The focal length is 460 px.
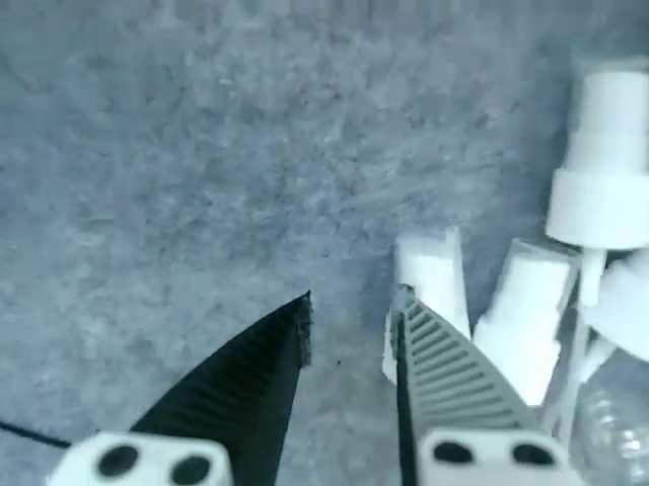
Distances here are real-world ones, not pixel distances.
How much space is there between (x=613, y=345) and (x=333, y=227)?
9.1cm

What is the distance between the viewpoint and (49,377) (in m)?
0.160

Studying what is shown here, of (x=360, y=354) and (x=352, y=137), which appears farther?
(x=360, y=354)

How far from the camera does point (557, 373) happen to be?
144 millimetres

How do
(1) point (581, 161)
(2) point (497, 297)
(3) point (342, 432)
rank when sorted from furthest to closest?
1. (3) point (342, 432)
2. (2) point (497, 297)
3. (1) point (581, 161)

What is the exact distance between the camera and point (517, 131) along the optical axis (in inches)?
4.69

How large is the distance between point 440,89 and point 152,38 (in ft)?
0.246

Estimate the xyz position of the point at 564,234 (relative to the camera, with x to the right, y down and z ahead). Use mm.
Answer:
(60, -2, 115)

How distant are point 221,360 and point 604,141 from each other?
101 mm

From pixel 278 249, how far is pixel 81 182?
0.060m

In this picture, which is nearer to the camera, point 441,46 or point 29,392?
point 441,46

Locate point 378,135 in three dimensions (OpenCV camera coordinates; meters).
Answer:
(0.015, -0.029, 0.122)

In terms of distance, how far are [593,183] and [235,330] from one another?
10.8 centimetres

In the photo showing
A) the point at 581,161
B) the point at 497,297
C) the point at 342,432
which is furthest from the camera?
the point at 342,432

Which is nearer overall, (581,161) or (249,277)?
(581,161)

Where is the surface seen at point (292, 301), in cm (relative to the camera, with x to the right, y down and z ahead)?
(-0.9, 1.7, 13.1)

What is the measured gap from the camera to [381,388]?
0.496 feet

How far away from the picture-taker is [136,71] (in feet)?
0.397

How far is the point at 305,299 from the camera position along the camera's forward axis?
0.435ft

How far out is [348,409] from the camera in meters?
0.155

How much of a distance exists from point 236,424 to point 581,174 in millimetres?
94

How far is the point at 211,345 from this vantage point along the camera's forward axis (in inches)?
5.93

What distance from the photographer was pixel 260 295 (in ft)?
0.466
